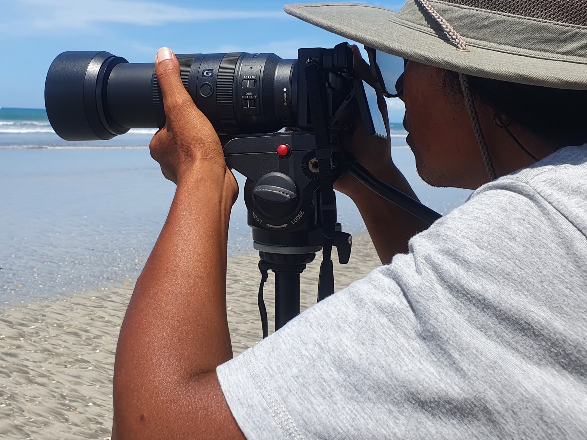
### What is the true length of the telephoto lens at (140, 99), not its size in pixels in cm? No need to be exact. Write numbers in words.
Twenty-eight centimetres.

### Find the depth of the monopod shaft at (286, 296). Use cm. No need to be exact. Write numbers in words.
One hundred three centimetres.

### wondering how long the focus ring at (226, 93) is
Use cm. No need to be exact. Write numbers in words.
Eight centimetres.

